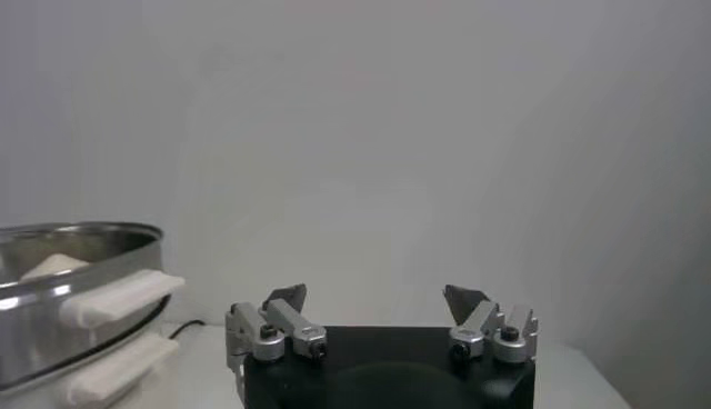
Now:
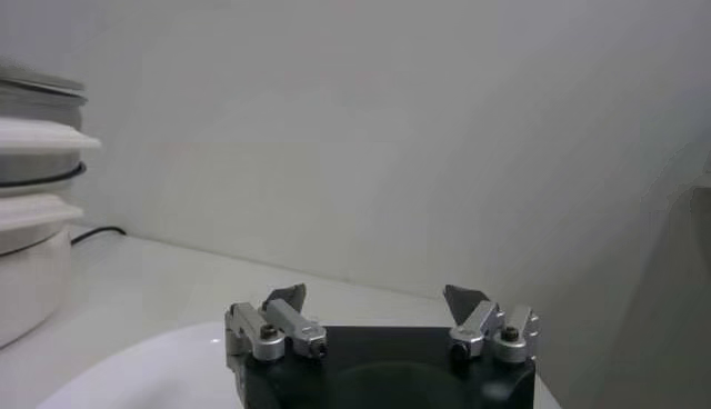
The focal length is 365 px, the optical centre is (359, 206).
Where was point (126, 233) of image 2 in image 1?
[204, 324]
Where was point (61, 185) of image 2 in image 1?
[157, 320]
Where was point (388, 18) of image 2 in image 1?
[408, 81]
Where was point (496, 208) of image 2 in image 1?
[555, 240]
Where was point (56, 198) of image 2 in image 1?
[155, 335]
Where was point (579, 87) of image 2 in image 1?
[618, 104]
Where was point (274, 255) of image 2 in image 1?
[343, 322]
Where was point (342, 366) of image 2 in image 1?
on the gripper
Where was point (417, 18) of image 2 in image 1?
[436, 75]
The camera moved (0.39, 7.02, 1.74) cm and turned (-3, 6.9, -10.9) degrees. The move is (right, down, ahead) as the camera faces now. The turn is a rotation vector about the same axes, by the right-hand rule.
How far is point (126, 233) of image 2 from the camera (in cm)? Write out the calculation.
In image 1: (204, 324)
Lens distortion: small
With the camera's turn undone = (204, 324) rotated by (3, -6.9, 10.9) degrees = (133, 273)
Disparity in y = 273 - 233 = 40 px
Pixels from centre = 273 - 206 = 67 px
Depth = (focal length * move down - pixels from centre * move ahead) / disparity = (365 * 7.02 - 67 * 1.74) / 40 = (2562.3 - 116.58) / 40 = 2445.72 / 40 = 61.1 cm
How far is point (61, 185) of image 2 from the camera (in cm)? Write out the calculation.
In image 1: (157, 320)
Lens distortion: small
With the camera's turn undone = (157, 320) rotated by (3, -6.9, 10.9) degrees = (80, 261)
Disparity in y = 261 - 185 = 76 px
Pixels from centre = 261 - 206 = 55 px
Depth = (focal length * move down - pixels from centre * move ahead) / disparity = (365 * 7.02 - 55 * 1.74) / 76 = (2562.3 - 95.7) / 76 = 2466.6 / 76 = 32.5 cm
